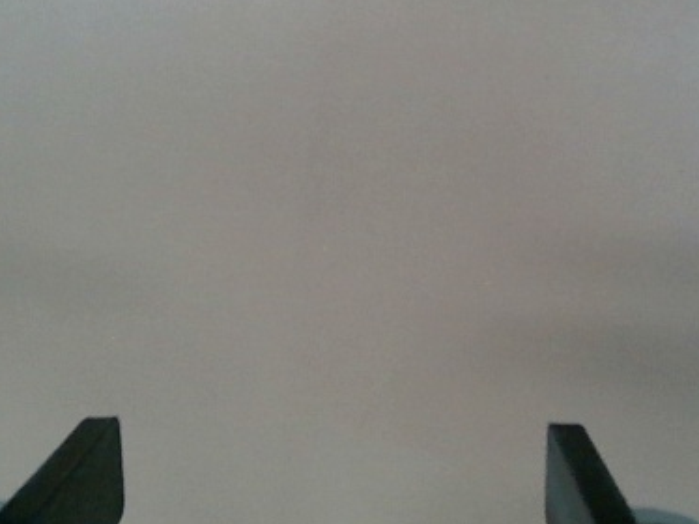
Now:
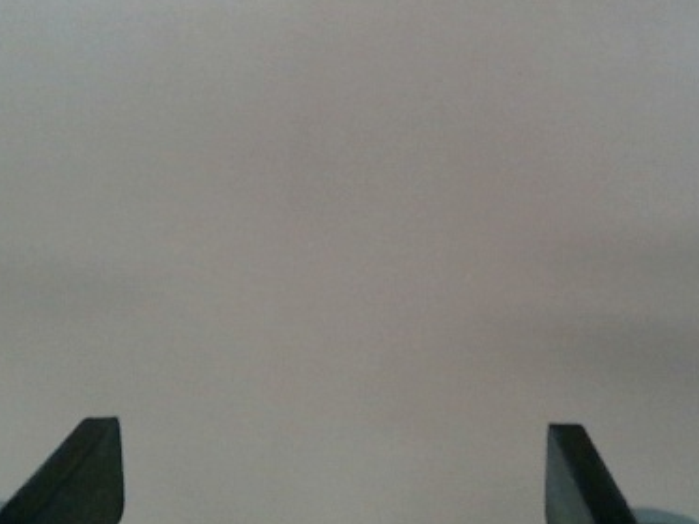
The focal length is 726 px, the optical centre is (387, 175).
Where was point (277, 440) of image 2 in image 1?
[286, 446]
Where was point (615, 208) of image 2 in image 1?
[639, 217]
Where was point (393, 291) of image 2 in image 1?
[409, 296]
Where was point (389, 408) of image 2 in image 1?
[402, 416]
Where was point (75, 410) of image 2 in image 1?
[76, 409]
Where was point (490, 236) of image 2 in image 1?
[510, 243]
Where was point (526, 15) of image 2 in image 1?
[553, 18]
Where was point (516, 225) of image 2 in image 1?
[538, 232]
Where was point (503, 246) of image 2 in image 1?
[524, 253]
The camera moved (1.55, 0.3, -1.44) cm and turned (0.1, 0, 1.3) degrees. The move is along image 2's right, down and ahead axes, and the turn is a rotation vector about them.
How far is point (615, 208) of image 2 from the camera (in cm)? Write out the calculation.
Same point in image 1: (639, 217)
Lens distortion: small
Without the rotation = (639, 217) rotated by (-0.1, 0, -1.3) degrees = (640, 213)
Shift in x = 640 − 615 = 25 px
Pixels from centre = 640 − 387 = 253 px
Depth = (focal length × move right − pixels from centre × move ahead) / shift = (726 × 1.55 − 253 × (-1.44)) / 25 = (1125.3 − (-364.32)) / 25 = 1489.62 / 25 = 59.6 cm
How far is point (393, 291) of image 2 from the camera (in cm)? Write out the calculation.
Same point in image 1: (409, 296)
Lens distortion: small
Without the rotation = (409, 296) rotated by (-0.1, 0, -1.3) degrees = (412, 297)
Shift in x = 412 − 393 = 19 px
Pixels from centre = 412 − 387 = 25 px
Depth = (focal length × move right − pixels from centre × move ahead) / shift = (726 × 1.55 − 25 × (-1.44)) / 19 = (1125.3 − (-36)) / 19 = 1161.3 / 19 = 61.1 cm
